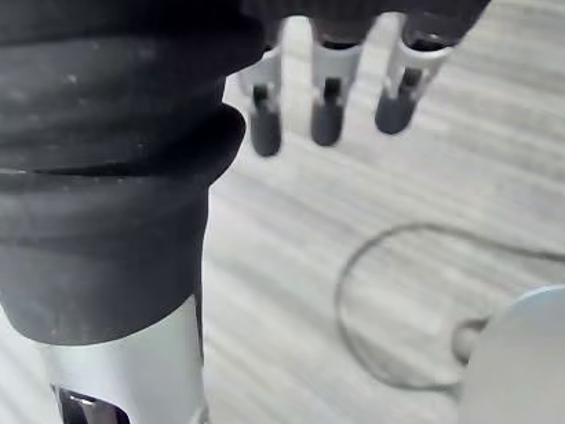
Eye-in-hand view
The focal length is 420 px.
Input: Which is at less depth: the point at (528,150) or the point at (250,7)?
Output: The point at (250,7)
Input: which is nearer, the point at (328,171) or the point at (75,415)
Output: The point at (75,415)
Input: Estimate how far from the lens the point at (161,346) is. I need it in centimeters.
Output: 7.6cm
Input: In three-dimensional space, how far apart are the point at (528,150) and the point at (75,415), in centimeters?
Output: 58.5cm
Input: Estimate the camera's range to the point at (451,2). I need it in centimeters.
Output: 10.4cm
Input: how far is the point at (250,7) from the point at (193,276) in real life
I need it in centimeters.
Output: 5.5cm
